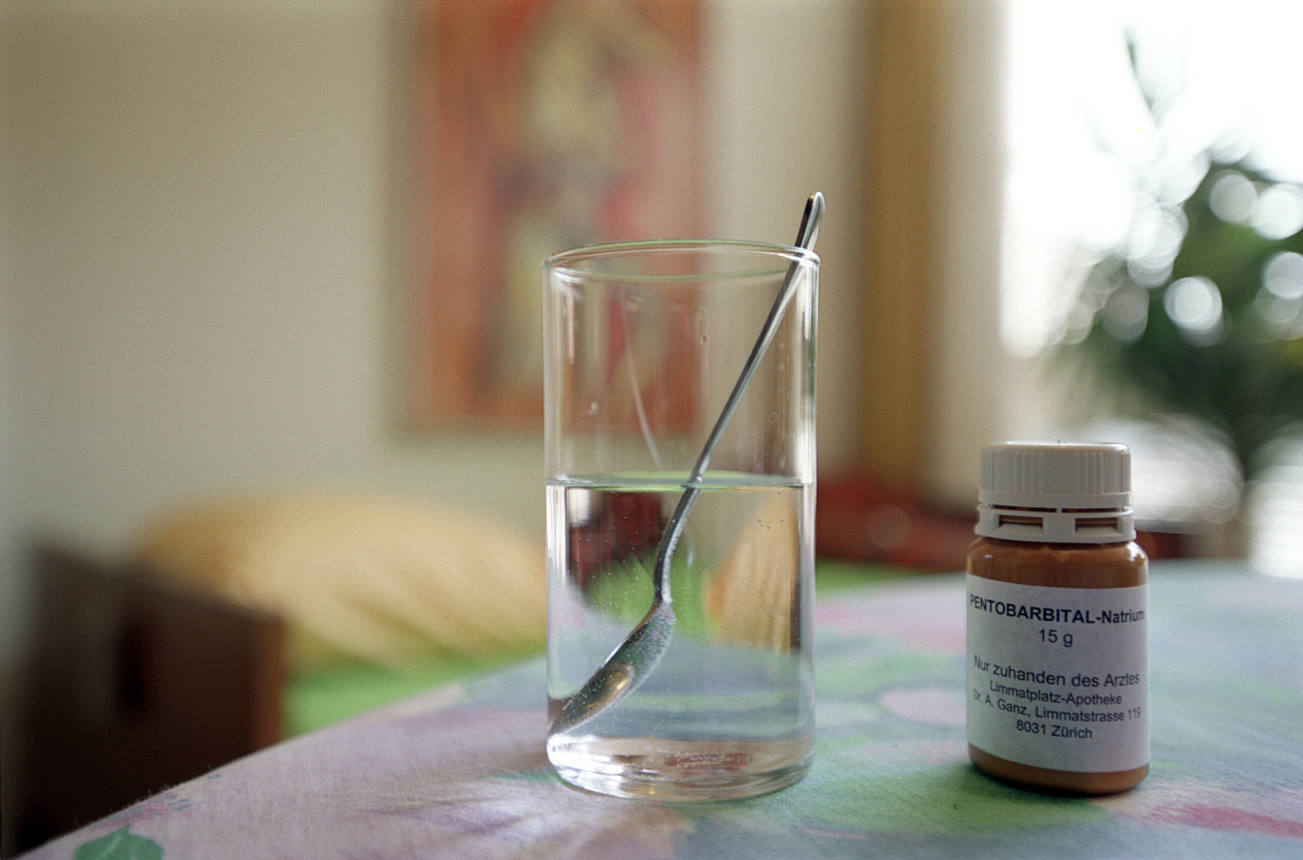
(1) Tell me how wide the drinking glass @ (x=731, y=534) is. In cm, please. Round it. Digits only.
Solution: 6
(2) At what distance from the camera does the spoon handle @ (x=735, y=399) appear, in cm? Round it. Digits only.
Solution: 28
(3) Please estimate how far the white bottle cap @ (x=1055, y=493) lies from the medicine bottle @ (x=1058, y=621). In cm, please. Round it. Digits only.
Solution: 3
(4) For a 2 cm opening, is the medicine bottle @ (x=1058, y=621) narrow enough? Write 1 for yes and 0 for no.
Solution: 0
